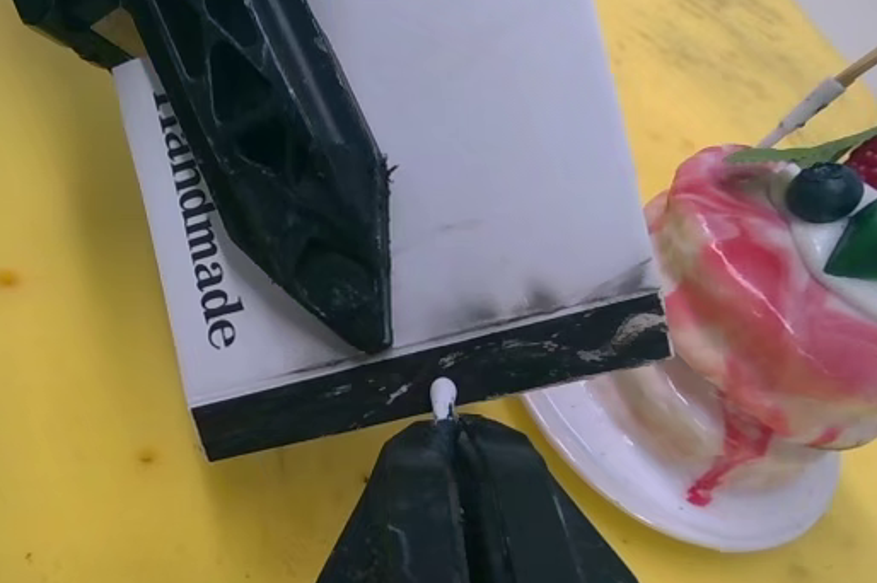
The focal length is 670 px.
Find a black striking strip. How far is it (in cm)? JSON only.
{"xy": [621, 334], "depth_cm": 10.5}
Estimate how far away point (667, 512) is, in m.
0.177
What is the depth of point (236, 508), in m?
0.151
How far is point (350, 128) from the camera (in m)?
0.104
